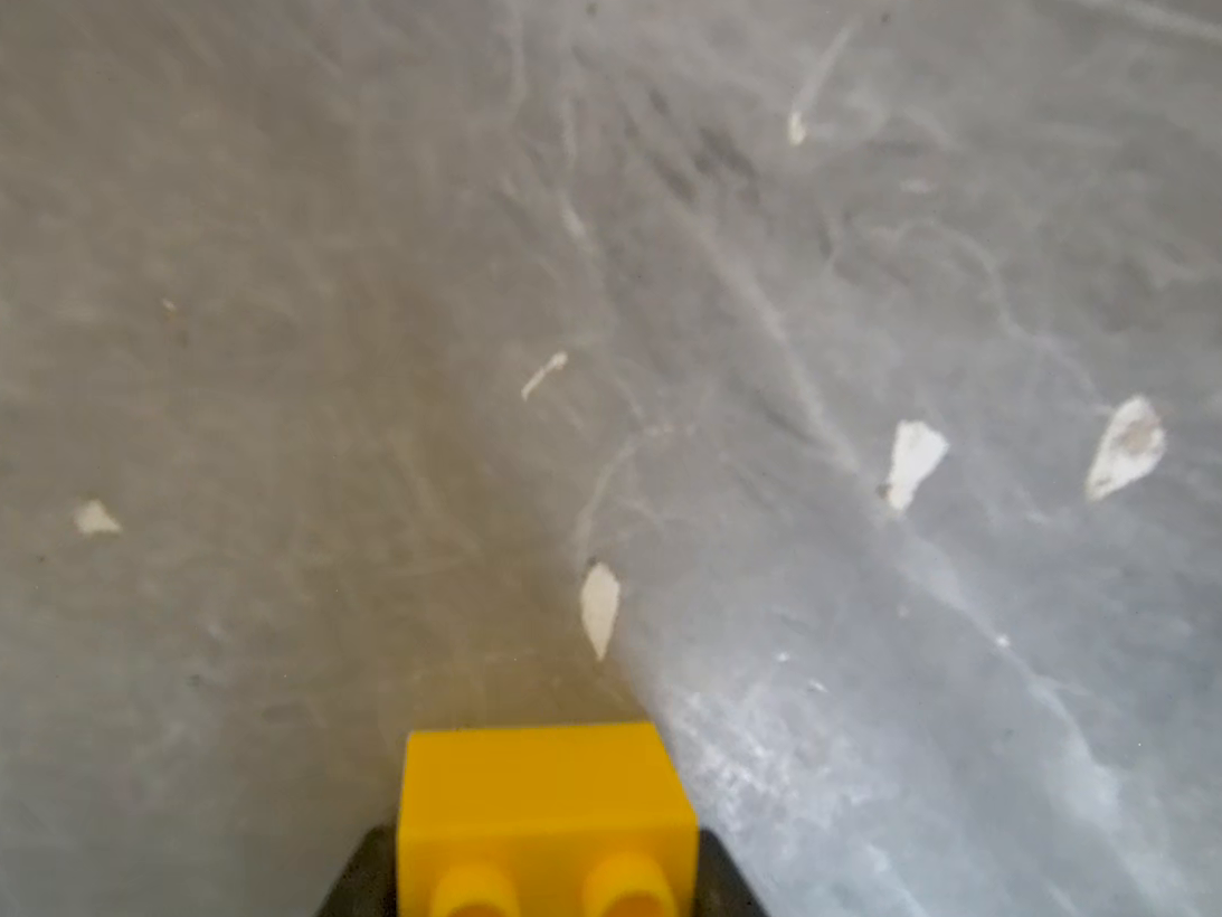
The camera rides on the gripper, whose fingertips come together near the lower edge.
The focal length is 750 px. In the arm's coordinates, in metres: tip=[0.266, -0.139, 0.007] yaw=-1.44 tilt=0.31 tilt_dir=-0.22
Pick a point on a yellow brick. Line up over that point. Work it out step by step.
Yellow brick: pixel (547, 839)
Where the gripper would land: (528, 873)
Offset right in the picture ≈ 0.001 m
Offset up in the picture ≈ 0.013 m
Picture right, in the arm's axes = (cos(yaw), sin(yaw)) = (cos(-1.44), sin(-1.44)) = (0.130, -0.991)
Picture up, in the arm's axes = (-sin(yaw), cos(yaw)) = (0.991, 0.130)
Move = offset right × picture right + offset up × picture up = 0.001 × (0.130, -0.991) + 0.013 × (0.991, 0.130) = (0.013, 0.001) m
Goal = tip + move = (0.266, -0.139) + (0.013, 0.001) = (0.279, -0.138) m
Length of the move = √(0.013² + 0.001²) = 0.013 m
Lined up before moving (within 0.02 m)? 0.013 < 0.02, so yes
